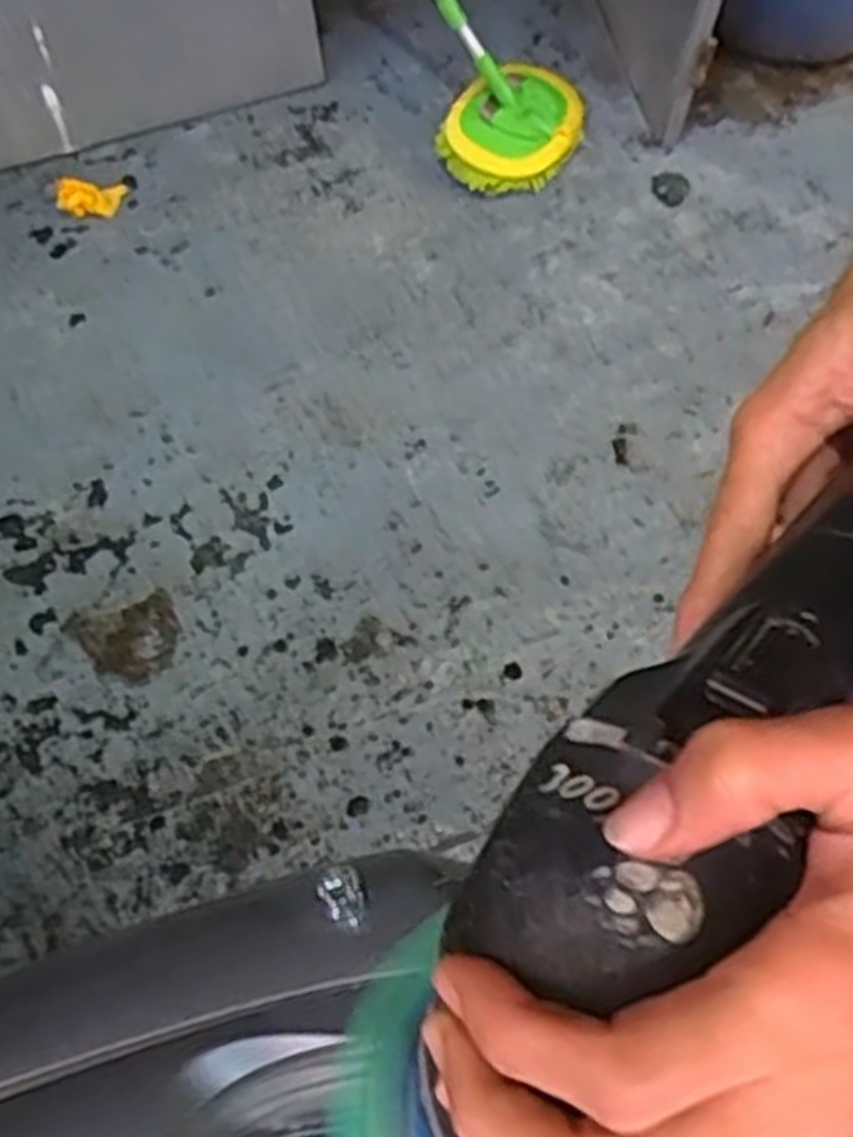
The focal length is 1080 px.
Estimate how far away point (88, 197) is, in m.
1.59
